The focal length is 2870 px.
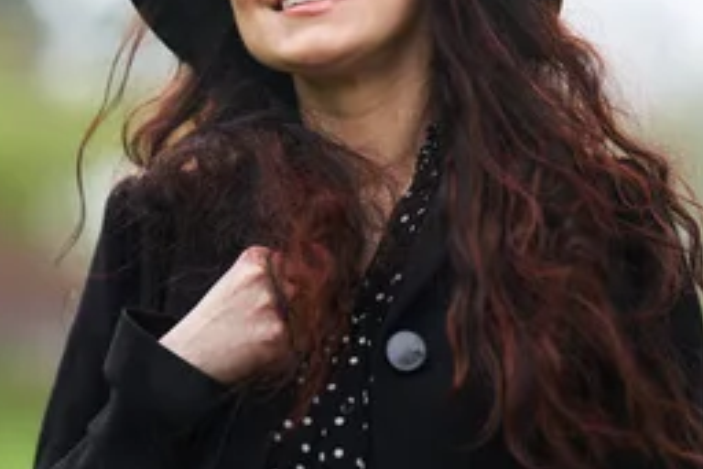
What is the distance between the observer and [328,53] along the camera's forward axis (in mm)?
2806

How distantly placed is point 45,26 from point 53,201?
1888 mm

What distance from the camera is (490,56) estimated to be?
2822 mm

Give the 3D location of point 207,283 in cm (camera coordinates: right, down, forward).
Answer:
(-14, 5, 282)

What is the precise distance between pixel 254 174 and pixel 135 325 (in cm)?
23

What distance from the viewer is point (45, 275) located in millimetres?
30722

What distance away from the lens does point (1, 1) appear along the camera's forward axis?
3061 cm

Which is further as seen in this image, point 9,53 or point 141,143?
point 9,53

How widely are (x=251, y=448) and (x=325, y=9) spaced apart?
17.6 inches

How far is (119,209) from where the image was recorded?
290cm

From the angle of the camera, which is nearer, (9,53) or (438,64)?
(438,64)

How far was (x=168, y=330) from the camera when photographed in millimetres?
2741

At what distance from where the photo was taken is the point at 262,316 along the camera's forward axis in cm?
268

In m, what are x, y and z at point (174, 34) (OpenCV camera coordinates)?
(-0.19, -0.21, 3.05)

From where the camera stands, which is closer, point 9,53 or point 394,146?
point 394,146

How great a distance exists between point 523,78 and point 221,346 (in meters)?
0.42

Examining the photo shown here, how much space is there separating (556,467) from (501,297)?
168mm

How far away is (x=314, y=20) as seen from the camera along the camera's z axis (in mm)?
2813

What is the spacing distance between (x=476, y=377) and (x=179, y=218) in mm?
385

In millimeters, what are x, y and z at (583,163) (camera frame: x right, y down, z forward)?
(223, -69, 2772)

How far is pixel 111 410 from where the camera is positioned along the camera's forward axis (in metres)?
2.66
